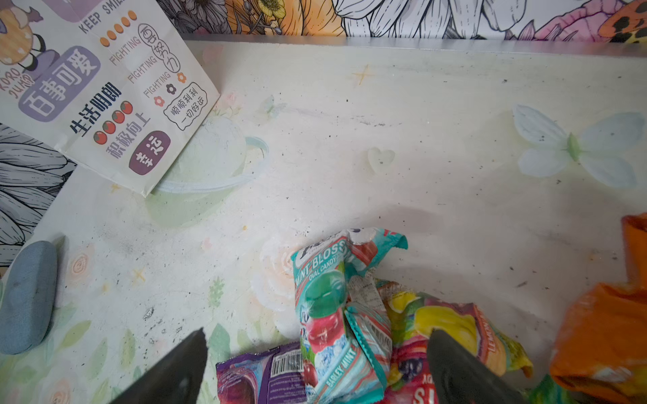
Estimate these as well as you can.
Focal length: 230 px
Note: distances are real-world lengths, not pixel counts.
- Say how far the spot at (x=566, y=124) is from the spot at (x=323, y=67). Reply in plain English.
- Around 30.9 centimeters.
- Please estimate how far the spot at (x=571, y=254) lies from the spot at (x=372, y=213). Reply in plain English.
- Approximately 17.7 centimeters.
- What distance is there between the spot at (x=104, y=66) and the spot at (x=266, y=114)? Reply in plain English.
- ~20.3 centimeters
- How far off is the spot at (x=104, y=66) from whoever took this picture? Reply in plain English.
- 28.6 centimeters, roughly.
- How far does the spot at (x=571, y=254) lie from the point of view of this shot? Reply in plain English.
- 20.1 centimeters, roughly.
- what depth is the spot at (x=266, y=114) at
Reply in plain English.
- Estimated at 36.3 centimeters.
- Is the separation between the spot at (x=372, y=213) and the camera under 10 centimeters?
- No
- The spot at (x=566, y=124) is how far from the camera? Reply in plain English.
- Approximately 23.6 centimeters.
